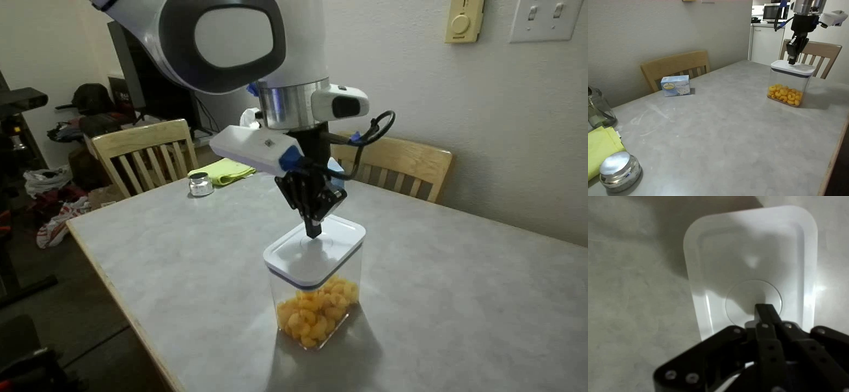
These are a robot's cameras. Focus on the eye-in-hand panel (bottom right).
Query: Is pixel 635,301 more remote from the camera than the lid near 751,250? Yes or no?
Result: Yes.
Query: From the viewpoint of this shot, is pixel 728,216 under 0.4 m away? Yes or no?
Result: Yes.
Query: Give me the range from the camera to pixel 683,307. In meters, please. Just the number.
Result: 0.377
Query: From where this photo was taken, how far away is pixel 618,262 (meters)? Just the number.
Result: 0.354
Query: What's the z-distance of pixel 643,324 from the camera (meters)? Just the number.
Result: 0.402
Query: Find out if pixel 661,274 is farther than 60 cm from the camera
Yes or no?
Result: No.
